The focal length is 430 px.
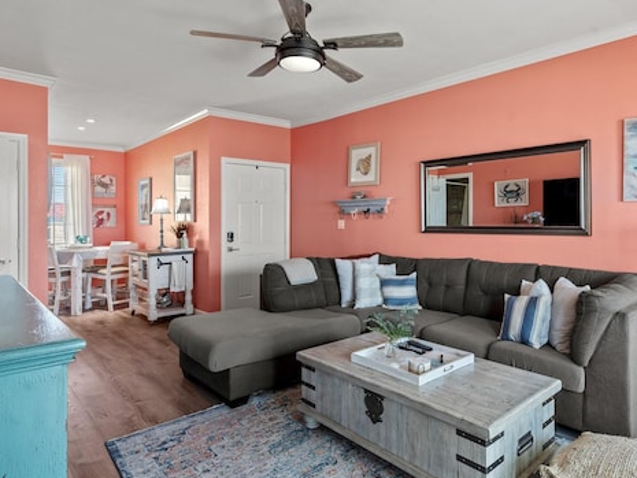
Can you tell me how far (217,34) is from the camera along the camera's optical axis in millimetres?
2404

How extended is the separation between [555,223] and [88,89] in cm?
464

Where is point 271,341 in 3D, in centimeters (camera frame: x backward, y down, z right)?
(-308, 72, -32)

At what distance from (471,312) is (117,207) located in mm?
6726

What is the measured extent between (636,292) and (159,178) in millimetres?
6141

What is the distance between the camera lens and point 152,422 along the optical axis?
9.19 ft

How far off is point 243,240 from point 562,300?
390 centimetres

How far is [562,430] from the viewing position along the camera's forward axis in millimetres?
2529

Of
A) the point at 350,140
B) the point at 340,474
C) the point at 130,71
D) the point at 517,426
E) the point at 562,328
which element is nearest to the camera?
the point at 517,426

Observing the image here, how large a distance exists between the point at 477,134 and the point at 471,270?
1234 millimetres

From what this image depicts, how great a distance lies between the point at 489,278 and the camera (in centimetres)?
339

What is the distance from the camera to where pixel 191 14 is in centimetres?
285

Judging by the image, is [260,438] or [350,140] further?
[350,140]

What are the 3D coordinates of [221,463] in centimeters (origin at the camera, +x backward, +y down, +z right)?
(-231, 117, -50)

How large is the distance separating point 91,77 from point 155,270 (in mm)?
2252

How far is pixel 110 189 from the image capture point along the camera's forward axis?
789 cm

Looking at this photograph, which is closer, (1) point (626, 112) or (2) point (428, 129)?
(1) point (626, 112)

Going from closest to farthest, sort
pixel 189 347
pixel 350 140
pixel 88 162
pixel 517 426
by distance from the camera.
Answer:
pixel 517 426 → pixel 189 347 → pixel 350 140 → pixel 88 162

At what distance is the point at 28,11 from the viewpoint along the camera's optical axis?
2.90 m

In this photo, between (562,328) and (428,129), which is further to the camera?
(428,129)

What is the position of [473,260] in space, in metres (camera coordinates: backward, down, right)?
(-3.63, 0.19, 1.35)

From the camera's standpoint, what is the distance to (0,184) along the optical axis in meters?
4.04

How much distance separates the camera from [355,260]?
13.7ft
